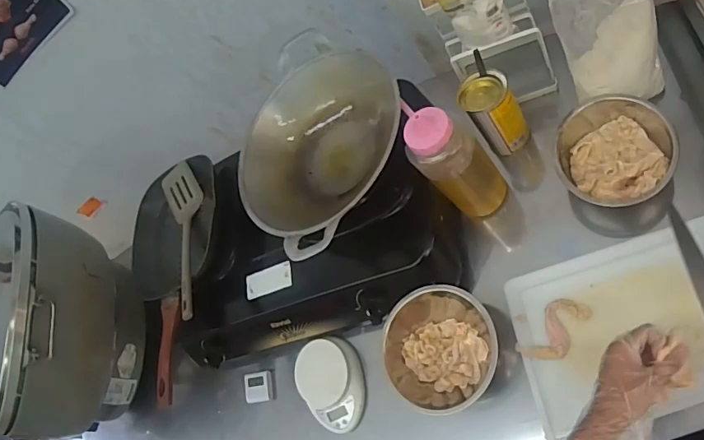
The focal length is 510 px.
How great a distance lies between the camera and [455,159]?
61.4cm

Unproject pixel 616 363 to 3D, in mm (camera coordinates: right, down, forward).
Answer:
(267, 150, 453)

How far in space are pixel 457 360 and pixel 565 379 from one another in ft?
0.50

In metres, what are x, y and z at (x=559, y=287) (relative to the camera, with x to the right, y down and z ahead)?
(0.278, 0.091, 0.635)

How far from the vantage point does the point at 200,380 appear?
1069mm

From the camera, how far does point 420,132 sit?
60.2cm

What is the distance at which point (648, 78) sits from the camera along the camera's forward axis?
0.63 meters

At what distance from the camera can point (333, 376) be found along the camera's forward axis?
2.570ft

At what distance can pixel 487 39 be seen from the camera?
2.230ft

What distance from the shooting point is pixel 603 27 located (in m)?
0.62

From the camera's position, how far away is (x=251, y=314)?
90.0 cm

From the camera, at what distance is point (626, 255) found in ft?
2.00

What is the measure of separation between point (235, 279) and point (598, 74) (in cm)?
67.4

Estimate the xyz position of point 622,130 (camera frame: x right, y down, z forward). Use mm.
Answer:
(376, -138, 644)

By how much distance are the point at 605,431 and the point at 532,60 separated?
586mm
